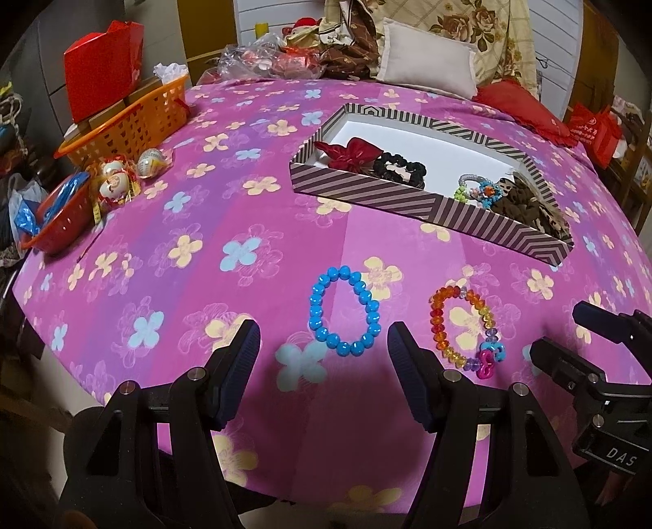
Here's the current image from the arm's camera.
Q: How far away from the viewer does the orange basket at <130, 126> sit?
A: About 0.291m
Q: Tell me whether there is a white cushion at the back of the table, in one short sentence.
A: Yes, a white cushion sits at the back of the table.
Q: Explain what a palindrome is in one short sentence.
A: A palindrome is a word or phrase that reads the same forwards and backwards, such as "level".
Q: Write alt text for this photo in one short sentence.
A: Two beaded bracelets lie on a purple floral tablecloth near a striped tray of hair accessories, with black grippers in the foreground.
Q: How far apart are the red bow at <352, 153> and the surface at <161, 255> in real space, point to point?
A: About 0.240m
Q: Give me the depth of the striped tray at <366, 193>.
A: About 0.231m
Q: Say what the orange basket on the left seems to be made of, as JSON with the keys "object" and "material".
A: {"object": "orange basket", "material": "plastic"}
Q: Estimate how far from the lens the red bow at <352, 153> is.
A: About 0.275m
